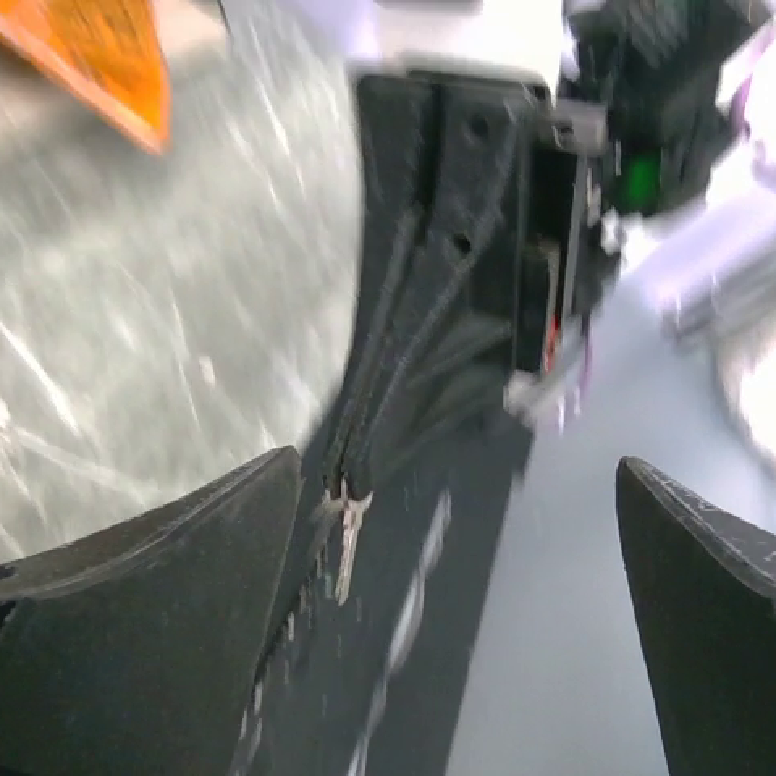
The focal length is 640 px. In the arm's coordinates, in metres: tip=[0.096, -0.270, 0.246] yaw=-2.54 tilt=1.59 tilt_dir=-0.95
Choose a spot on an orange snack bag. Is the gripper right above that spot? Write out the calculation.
Orange snack bag: pixel (97, 47)
Where the gripper would land: (168, 687)
Gap right in the picture ≈ -0.167 m
Gap up in the picture ≈ 0.303 m
Picture right, in the arm's axes = (cos(yaw), sin(yaw)) = (cos(-2.54), sin(-2.54)) = (-0.824, -0.566)
Picture up, in the arm's axes = (-sin(yaw), cos(yaw)) = (0.566, -0.824)
Move = gap right × picture right + gap up × picture up = -0.167 × (-0.824, -0.566) + 0.303 × (0.566, -0.824) = (0.309, -0.155) m
New position = tip + move = (0.096, -0.270) + (0.309, -0.155) = (0.405, -0.425) m
Distance to move = √(0.309² + (-0.155)²) = 0.346 m
Lined up (within 0.02 m)? 0.346 ≥ 0.02, so no
